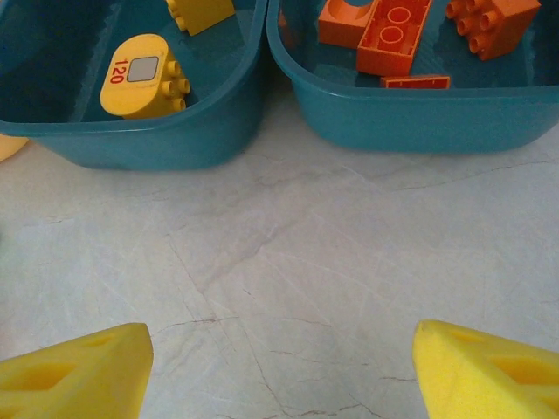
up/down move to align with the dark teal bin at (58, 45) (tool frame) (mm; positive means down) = -71
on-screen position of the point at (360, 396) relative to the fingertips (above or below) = below
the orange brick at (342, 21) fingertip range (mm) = 202
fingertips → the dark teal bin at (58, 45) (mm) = 256
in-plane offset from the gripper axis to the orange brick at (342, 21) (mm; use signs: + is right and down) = (40, -85)
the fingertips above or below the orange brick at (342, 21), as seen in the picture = below
